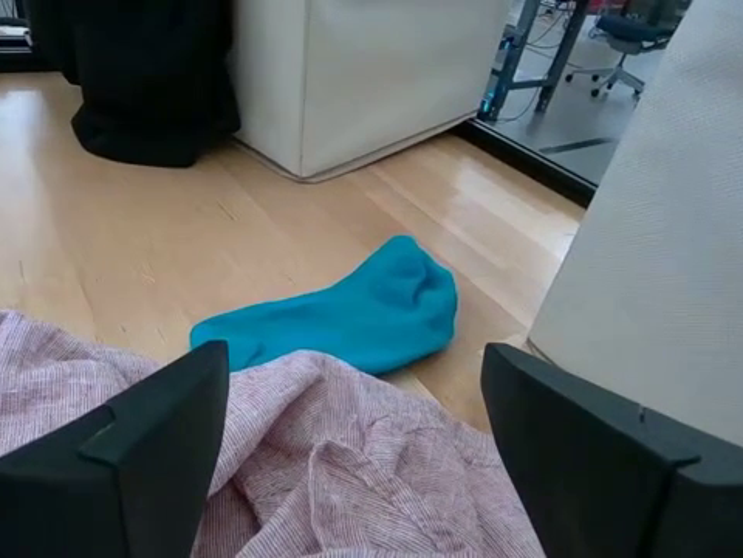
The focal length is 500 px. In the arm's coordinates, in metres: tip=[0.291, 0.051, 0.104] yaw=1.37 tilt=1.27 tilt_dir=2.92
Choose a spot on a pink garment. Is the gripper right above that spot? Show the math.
Pink garment: at (355, 475)
Where the gripper would land: (334, 530)
Gap right in the picture ≈ 0.007 m
Gap up in the picture ≈ 0.020 m
Picture right, in the arm's axes = (cos(yaw), sin(yaw)) = (cos(1.37), sin(1.37)) = (0.199, 0.980)
Picture up, in the arm's axes = (-sin(yaw), cos(yaw)) = (-0.980, 0.199)
Move = gap right * picture right + gap up * picture up = 0.007 * (0.199, 0.980) + 0.020 * (-0.980, 0.199) = (-0.018, 0.011) m
Goal = tip + move = (0.291, 0.051) + (-0.018, 0.011) = (0.273, 0.062) m
Length of the move = sqrt((-0.018)^2 + 0.011^2) = 0.021 m
Lined up (within 0.02 m)? 0.021 >= 0.02, so no
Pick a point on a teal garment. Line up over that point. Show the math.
Teal garment: at (375, 320)
Where the gripper would land: (334, 530)
Gap right in the picture ≈ 0.031 m
Gap up in the picture ≈ 0.145 m
Picture right, in the arm's axes = (cos(yaw), sin(yaw)) = (cos(1.37), sin(1.37)) = (0.199, 0.980)
Picture up, in the arm's axes = (-sin(yaw), cos(yaw)) = (-0.980, 0.199)
Move = gap right * picture right + gap up * picture up = 0.031 * (0.199, 0.980) + 0.145 * (-0.980, 0.199) = (-0.136, 0.059) m
Goal = tip + move = (0.291, 0.051) + (-0.136, 0.059) = (0.155, 0.110) m
Length of the move = sqrt((-0.136)^2 + 0.059^2) = 0.148 m
Lined up before the move (within 0.02 m)? 0.148 >= 0.02, so no
